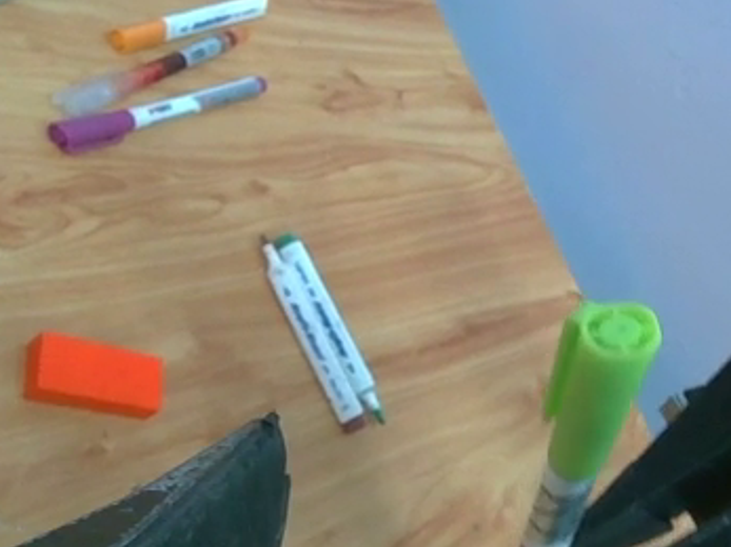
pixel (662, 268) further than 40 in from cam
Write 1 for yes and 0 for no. 0
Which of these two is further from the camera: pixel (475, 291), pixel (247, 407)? From the camera's viewpoint, the farther of pixel (475, 291) and pixel (247, 407) is pixel (475, 291).
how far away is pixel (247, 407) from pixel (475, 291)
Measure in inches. The distance from pixel (475, 291) to pixel (247, 407) is 8.1 in.
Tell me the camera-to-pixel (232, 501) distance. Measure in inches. From the viewpoint of this photo, pixel (232, 501) is 4.6 in away.
